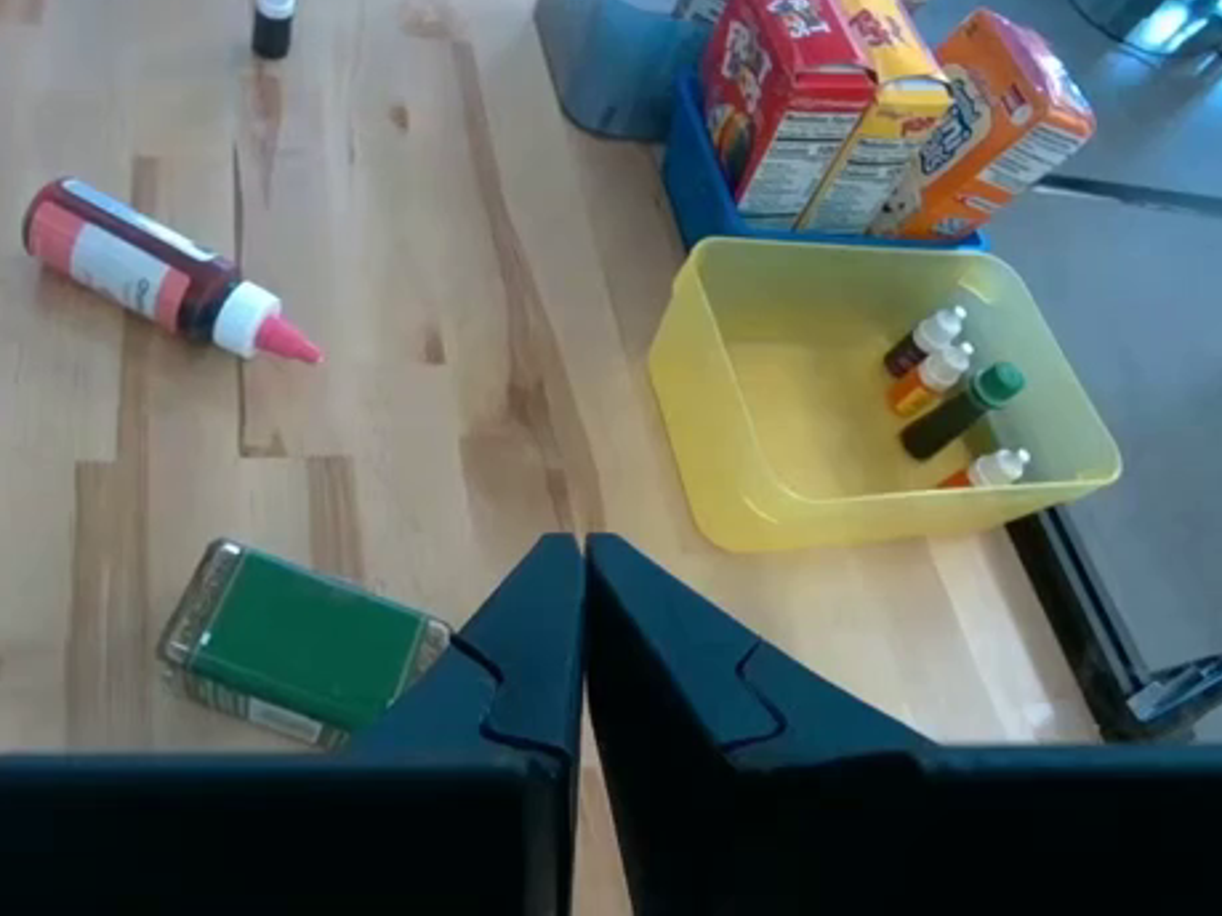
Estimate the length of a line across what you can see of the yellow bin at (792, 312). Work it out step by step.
Physical size ~ 19.1 cm
Edge pixels: (661, 403), (1067, 363)
Size in the image = sqrt((1067 - 661)**2 + (403 - 363)**2) = 408 px
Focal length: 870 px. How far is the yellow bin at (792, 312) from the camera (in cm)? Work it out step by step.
Distance from the camera = focal length * physical size / size in the image = 870 * 19.1 / 408 = 40.7 cm
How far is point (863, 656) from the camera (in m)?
0.364
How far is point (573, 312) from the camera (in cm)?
41.2
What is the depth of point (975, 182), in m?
0.403
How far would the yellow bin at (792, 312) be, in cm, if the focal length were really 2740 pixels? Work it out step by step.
Distance from the camera = focal length * physical size / size in the image = 2740 * 19.1 / 408 = 128.3 cm
